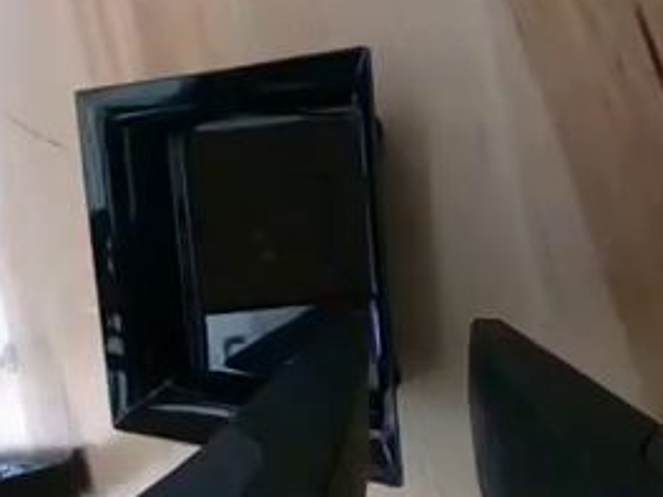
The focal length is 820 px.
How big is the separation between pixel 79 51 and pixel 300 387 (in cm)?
11.4

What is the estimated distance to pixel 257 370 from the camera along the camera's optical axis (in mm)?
141

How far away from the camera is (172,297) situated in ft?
0.47

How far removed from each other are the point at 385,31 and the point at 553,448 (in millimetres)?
76

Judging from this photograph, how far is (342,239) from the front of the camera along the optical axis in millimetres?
128

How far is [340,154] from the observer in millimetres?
126

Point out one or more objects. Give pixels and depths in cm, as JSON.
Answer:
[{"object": "small square black plate", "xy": [237, 214], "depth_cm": 13.8}]

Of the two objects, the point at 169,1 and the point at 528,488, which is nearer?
the point at 528,488

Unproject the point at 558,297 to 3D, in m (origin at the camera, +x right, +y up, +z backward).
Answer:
(0.033, -0.007, -0.118)

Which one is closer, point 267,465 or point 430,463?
point 267,465

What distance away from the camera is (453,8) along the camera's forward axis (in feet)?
0.40

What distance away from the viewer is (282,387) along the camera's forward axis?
0.272ft

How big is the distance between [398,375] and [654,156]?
0.05 m

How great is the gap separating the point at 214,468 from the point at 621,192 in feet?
0.23

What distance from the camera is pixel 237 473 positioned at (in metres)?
0.07

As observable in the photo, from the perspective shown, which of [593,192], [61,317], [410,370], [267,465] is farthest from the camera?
[61,317]

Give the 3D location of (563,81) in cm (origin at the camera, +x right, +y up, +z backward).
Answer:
(3.3, 2.3, -11.3)

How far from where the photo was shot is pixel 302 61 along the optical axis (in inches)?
4.78
